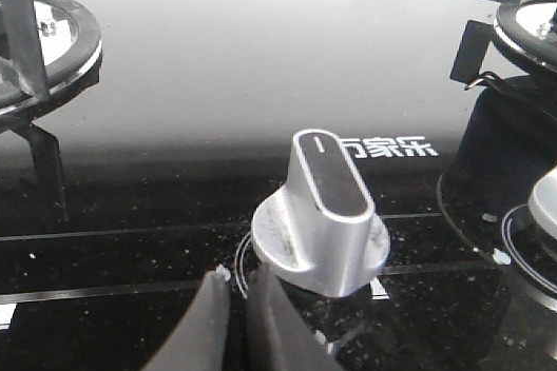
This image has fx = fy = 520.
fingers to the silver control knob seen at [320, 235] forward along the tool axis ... 2.8 centimeters
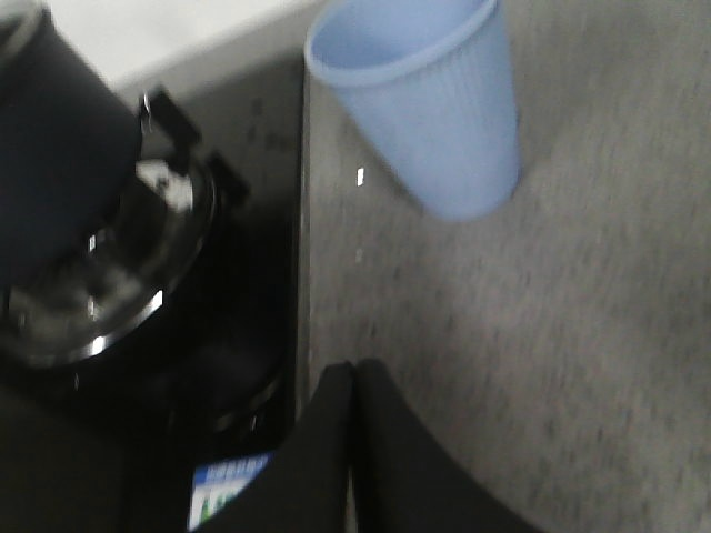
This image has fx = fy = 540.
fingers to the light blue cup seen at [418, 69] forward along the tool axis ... 10.9 centimeters
